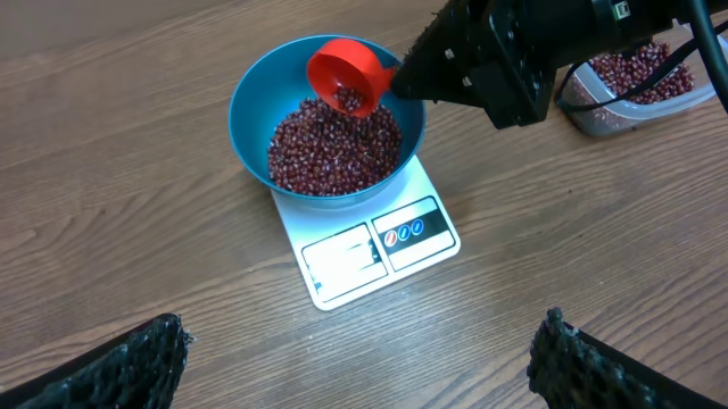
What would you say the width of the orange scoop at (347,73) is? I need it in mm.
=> 59 millimetres.
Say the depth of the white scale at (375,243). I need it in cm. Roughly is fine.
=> 36 centimetres.
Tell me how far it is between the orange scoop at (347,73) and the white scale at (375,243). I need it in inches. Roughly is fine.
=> 6 inches.
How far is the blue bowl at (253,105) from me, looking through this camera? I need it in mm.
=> 341 millimetres.
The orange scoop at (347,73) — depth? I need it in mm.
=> 285 millimetres.
